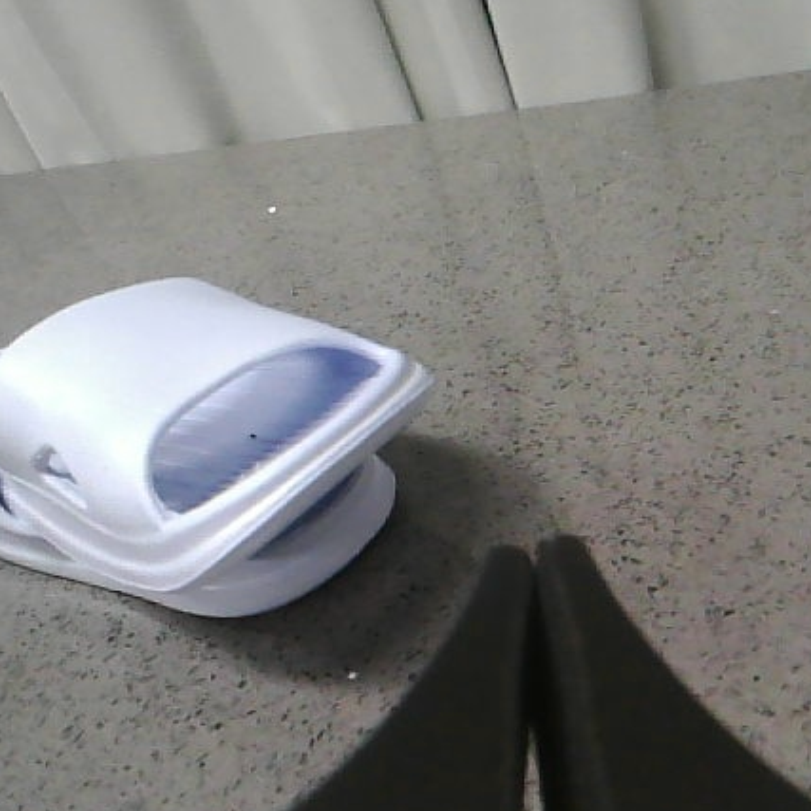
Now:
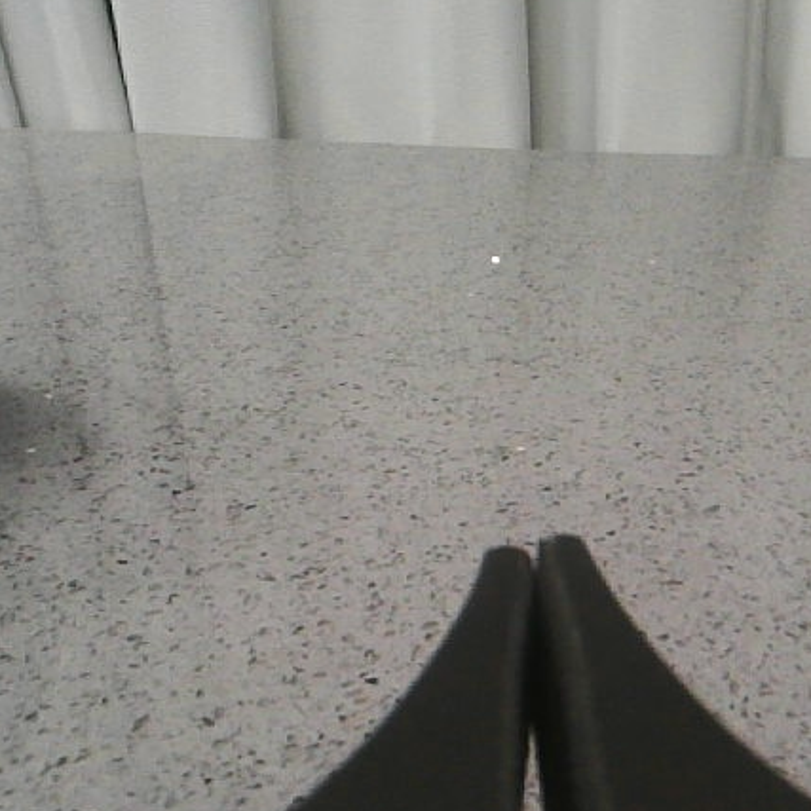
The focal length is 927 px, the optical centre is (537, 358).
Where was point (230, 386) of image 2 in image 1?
[674, 443]
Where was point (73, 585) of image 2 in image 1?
hidden
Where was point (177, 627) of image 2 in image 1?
hidden
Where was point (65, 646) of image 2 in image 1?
hidden
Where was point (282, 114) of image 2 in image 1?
[655, 63]
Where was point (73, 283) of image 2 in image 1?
[504, 316]
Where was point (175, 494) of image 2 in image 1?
[652, 592]
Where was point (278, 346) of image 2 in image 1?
[711, 385]
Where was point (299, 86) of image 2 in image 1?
[670, 30]
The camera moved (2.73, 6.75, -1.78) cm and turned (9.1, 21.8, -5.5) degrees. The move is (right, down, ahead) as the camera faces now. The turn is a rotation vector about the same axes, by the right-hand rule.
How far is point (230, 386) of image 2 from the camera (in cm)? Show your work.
Match in image 1: (674, 443)
Lens distortion: small
Corrected for the turn = (674, 443) rotated by (-9.1, -21.8, 5.5) degrees = (298, 596)
Parallax in y = 596 - 386 = 210 px
Pixels from centre = 596 - 358 = 238 px
Depth = (focal length * move down - pixels from centre * move ahead) / parallax = (927 * 6.75 - 238 * (-1.78)) / 210 = (6257.25 - (-423.64)) / 210 = 6680.89 / 210 = 31.8 cm
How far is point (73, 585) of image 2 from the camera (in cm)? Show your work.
Match in image 1: hidden, so can't triangulate
Depth by eye ~ 22.8 cm
